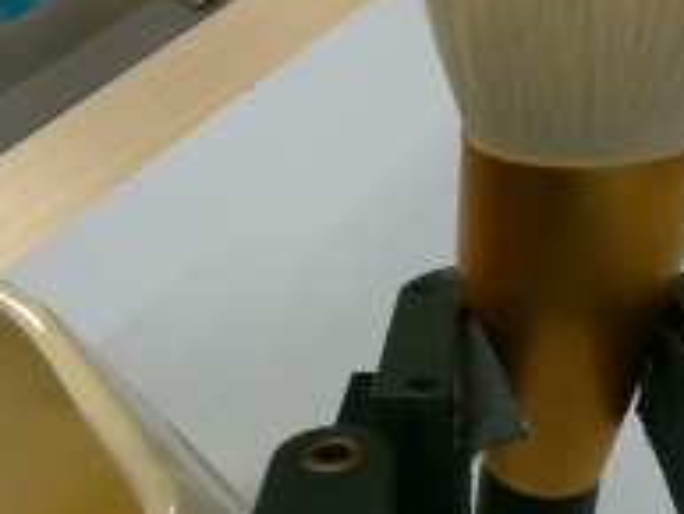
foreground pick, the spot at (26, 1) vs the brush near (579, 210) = brush near (579, 210)
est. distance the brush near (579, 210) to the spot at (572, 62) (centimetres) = 1.5
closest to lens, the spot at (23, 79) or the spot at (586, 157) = spot at (586, 157)
